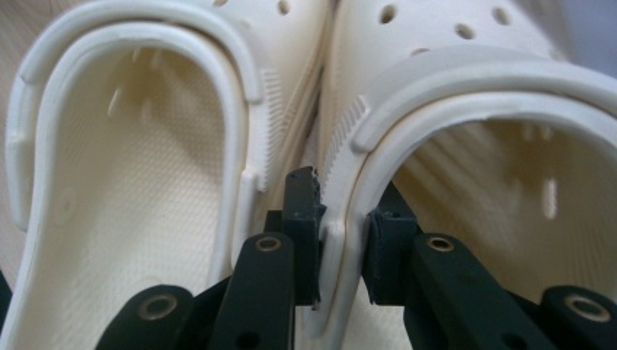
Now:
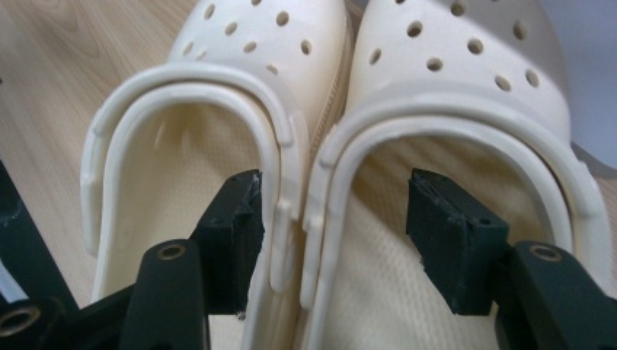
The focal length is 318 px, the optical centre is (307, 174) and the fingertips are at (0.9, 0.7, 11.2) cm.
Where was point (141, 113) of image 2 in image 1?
[83, 55]
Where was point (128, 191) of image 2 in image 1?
[70, 157]
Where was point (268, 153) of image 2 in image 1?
[232, 112]
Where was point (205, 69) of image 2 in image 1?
[161, 5]
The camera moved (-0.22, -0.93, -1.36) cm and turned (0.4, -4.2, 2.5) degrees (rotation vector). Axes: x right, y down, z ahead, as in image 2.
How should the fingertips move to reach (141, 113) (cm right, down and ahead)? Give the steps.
Match in image 1: (83, 55)
Lens distortion: small
With the camera's turn undone = (83, 55) rotated by (-0.4, 4.2, -2.5) degrees = (112, 72)
Parallax in y = 72 − 113 = -41 px
Pixels from centre = 72 − 174 = -102 px
Depth = (focal length × move down − pixels from centre × move ahead) / parallax = (318 × (-0.93) − (-102) × (-1.36)) / (-41) = (-295.74 − 138.72) / (-41) = -434.46 / (-41) = 10.6 cm
Right of the camera = (x − centre x) × depth / focal length = (141 − 307) × 10.6 / 318 = -5.5 cm
Down from the camera = (y − centre y) × depth / focal length = (113 − 174) × 10.6 / 318 = -2.0 cm
From the fingertips = (right, down, depth) − fingertips = (-5.5, -2.0, 10.6) − (0.9, 0.7, 11.2) = (-6.4, -2.7, -0.6) cm
Would the fingertips close on that exact spot? no
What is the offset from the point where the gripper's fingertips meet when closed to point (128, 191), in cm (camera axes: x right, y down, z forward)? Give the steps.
Match in image 1: (70, 157)
Lens distortion: small
With the camera's turn undone = (70, 157) rotated by (-0.4, 4.2, -2.5) degrees = (104, 169)
Parallax in x = 104 − 128 = -24 px
Pixels from centre = 104 − 307 = -203 px
Depth = (focal length × move right − pixels from centre × move ahead) / parallax = (318 × (-0.22) − (-203) × (-1.36)) / (-24) = (-69.96 − 276.08) / (-24) = -346.04 / (-24) = 14.4 cm
Right of the camera = (x − centre x) × depth / focal length = (128 − 307) × 14.4 / 318 = -8.1 cm
Down from the camera = (y − centre y) × depth / focal length = (191 − 174) × 14.4 / 318 = 0.8 cm
From the fingertips = (right, down, depth) − fingertips = (-8.1, 0.8, 14.4) − (0.9, 0.7, 11.2) = (-9.0, 0.1, 3.2) cm
Would the fingertips close on that exact spot? no
